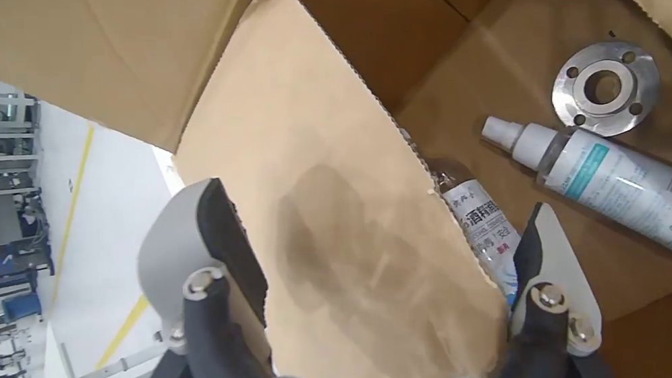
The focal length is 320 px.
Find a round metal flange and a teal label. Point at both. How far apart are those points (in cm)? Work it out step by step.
Round metal flange: pixel (575, 102), depth ≈ 20.0 cm
Teal label: pixel (599, 150), depth ≈ 18.7 cm
Offset across the image ≈ 3.2 cm
Depth offset = 20.0 - 18.7 = 1.3 cm
Distance = sqrt(offset across the image^2 + depth offset^2) = sqrt(3.2^2 + 1.3^2) = 3.5 cm
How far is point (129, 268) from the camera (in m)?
2.305
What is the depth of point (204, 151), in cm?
17.7
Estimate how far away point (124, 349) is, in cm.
253.8
